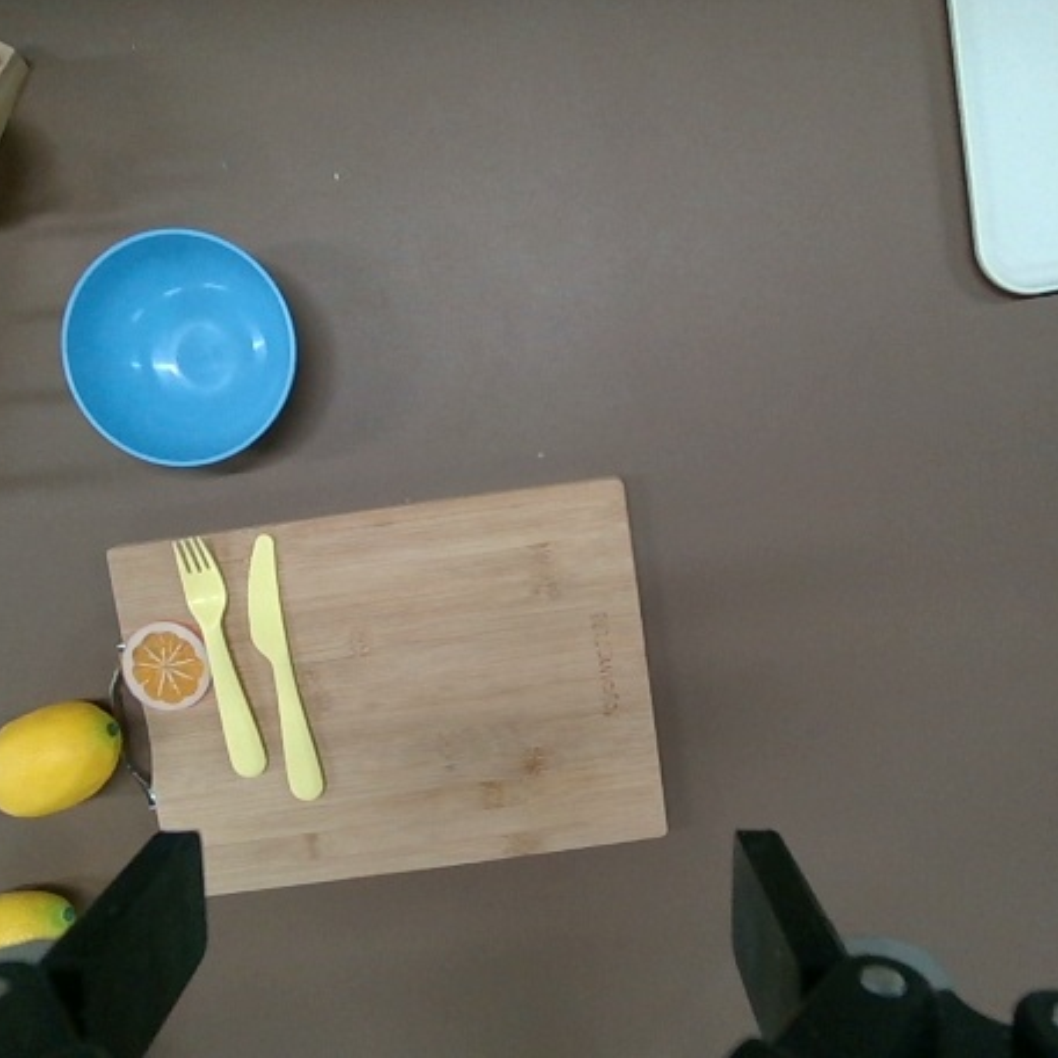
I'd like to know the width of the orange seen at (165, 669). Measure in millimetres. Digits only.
55
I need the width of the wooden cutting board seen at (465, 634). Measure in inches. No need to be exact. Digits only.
13
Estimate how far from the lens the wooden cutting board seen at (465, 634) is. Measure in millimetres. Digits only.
570
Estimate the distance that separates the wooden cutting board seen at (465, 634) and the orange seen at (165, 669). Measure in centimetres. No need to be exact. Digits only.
19
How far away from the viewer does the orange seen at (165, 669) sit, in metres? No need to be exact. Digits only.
0.57
